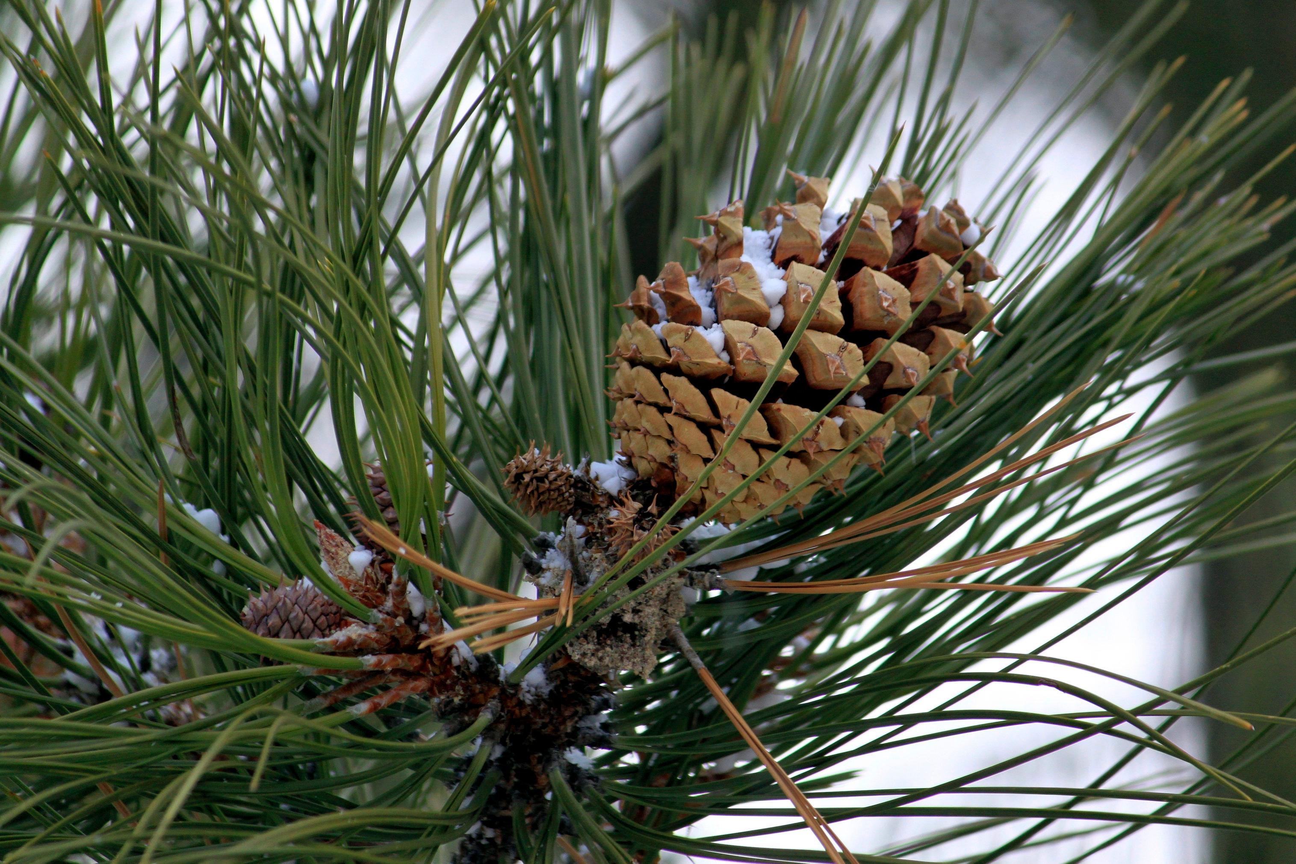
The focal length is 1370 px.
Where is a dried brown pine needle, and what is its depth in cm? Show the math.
Pixel: (919, 504)
Edges: (721, 570), (1137, 438)
Size in the image = sqrt((1137 - 721)^2 + (570 - 438)^2) = 436 px
Actual size: about 10.3 cm
Distance = focal length * actual size / size in the image = 1370 * 10.3 / 436 = 32.4 cm
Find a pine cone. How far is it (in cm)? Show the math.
Pixel: (756, 322)
Edges: (624, 447), (977, 229)
Size in the image = sqrt((977 - 624)^2 + (447 - 229)^2) = 415 px
Actual size: about 9.7 cm
Distance = focal length * actual size / size in the image = 1370 * 9.7 / 415 = 32.0 cm
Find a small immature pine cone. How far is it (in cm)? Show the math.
Pixel: (292, 613)
Edges: (243, 613), (342, 613)
Size in the image = 342 - 243 = 99 px
Actual size: about 2.2 cm
Distance = focal length * actual size / size in the image = 1370 * 2.2 / 99 = 30.4 cm
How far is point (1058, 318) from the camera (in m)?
0.38
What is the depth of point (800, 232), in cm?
32.9
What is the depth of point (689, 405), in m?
0.31
